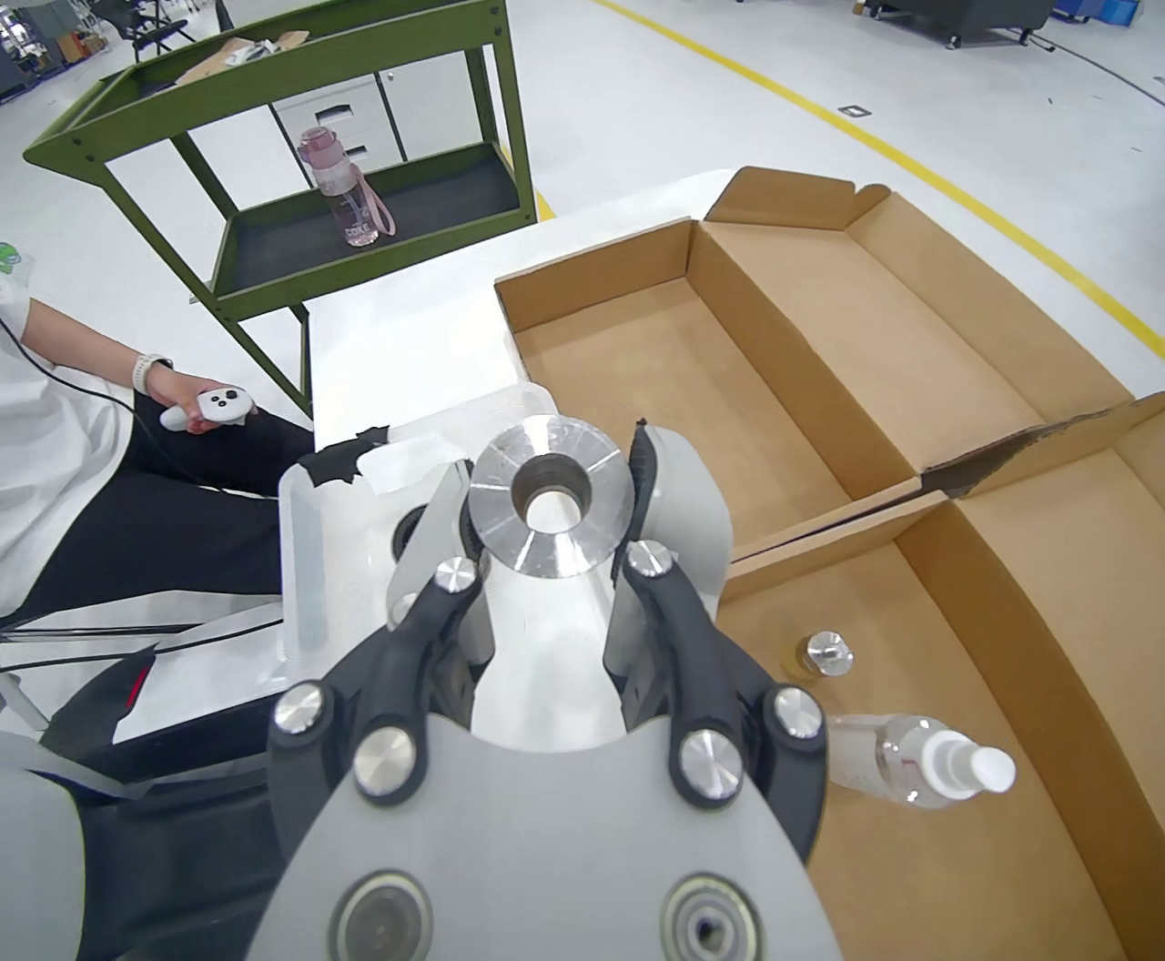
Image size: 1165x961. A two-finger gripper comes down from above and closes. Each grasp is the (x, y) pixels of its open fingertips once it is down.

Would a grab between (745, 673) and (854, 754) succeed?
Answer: No

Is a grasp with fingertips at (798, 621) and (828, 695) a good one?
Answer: Yes

